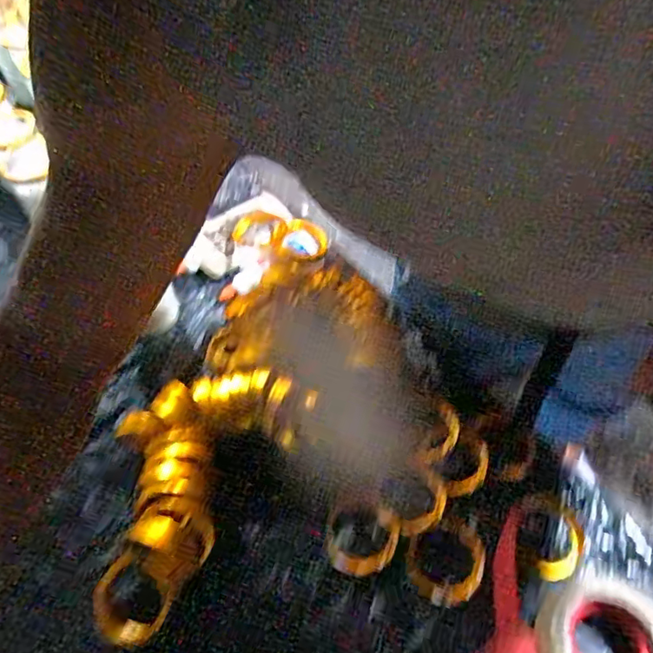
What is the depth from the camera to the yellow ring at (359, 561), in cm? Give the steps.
Edges: (324, 541), (398, 541)
Actual size across the line of sight ≈ 7.2 cm
Size in pixels = 398 - 324 = 74 px
Focal length ≈ 550 px
Distance from the camera = focal length · actual size / size in pixels = 550 · 7.2 / 74 = 53.5 cm
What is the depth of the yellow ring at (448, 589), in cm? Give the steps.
Edges: (446, 519), (446, 607)
Actual size across the line of sight ≈ 8.5 cm
Size in pixels = 607 - 519 = 88 px
Distance from the camera = focal length · actual size / size in pixels = 550 · 8.5 / 88 = 53.1 cm
